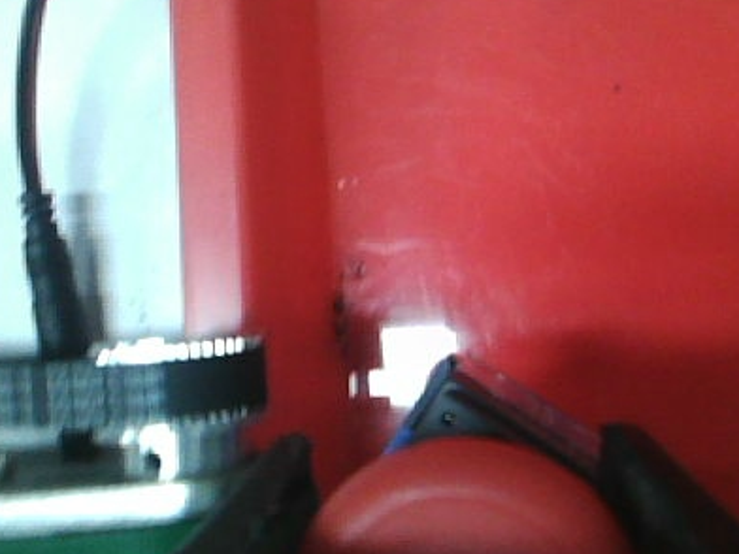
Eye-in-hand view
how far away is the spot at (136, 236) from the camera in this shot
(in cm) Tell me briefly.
Its depth is about 22.6 centimetres.
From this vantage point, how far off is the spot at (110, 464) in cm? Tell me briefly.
The depth is 15.0 centimetres.
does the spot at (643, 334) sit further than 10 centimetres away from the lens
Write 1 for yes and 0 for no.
1
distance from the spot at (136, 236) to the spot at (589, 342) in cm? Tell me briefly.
My estimate is 10.9 centimetres.
